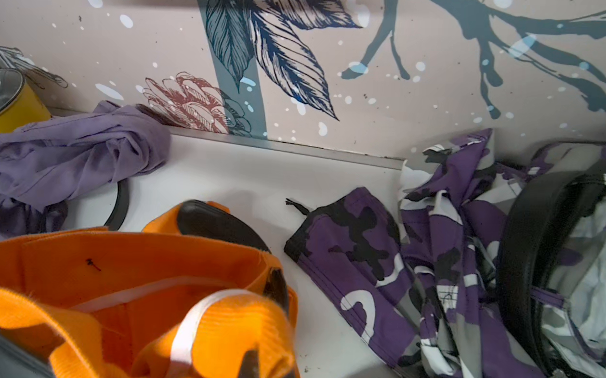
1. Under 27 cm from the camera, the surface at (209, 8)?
No
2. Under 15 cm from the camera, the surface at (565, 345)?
No
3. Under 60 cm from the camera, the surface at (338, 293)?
Yes
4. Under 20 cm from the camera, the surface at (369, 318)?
No
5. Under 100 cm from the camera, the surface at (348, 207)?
Yes
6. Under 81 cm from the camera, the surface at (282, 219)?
Yes
